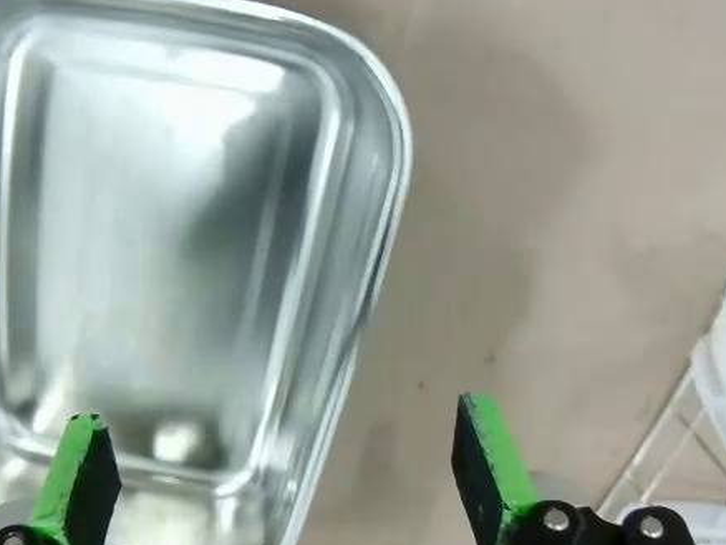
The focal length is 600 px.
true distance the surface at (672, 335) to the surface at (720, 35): 11.5 centimeters
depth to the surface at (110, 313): 19.0 centimeters
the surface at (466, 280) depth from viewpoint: 19.8 centimeters
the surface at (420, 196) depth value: 18.7 centimeters
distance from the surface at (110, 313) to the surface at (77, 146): 5.7 centimeters
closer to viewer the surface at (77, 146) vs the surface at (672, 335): the surface at (77, 146)
